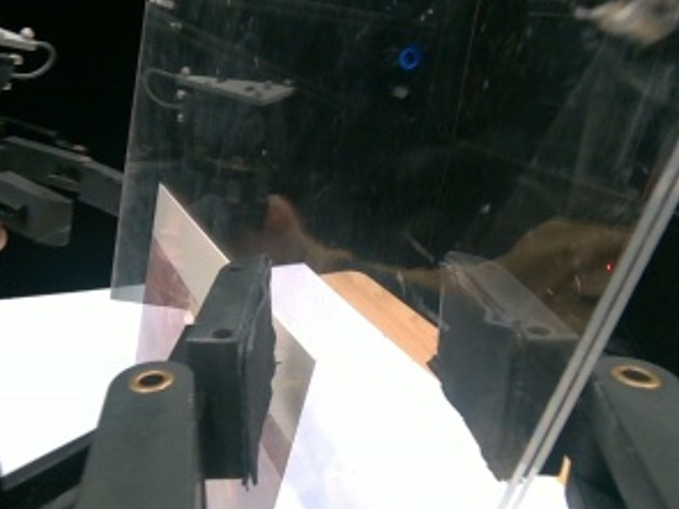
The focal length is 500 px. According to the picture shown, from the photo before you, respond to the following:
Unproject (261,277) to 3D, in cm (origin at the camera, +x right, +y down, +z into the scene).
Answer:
(-1.7, 0.5, 10.5)

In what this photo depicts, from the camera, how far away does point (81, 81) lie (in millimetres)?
910

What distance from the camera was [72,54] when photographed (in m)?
0.890

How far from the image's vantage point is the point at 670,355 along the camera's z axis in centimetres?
157.4

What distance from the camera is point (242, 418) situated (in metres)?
0.080

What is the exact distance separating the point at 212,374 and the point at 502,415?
0.044m

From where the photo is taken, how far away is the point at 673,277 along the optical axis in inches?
62.58

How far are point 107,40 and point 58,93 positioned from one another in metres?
0.132

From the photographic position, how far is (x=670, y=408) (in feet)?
0.215

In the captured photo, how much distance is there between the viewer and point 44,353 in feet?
1.496

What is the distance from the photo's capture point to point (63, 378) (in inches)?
16.96

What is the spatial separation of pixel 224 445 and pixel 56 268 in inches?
45.00

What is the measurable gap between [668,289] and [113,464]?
6.142ft

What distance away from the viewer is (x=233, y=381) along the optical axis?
0.077 meters

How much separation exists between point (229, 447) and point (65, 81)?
1.013 m

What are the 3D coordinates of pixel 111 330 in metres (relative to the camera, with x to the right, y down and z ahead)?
(-0.236, 0.079, 0.505)

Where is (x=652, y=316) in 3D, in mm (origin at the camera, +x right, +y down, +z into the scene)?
(1002, 200, 1640)

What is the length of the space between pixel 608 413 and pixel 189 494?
0.053 meters
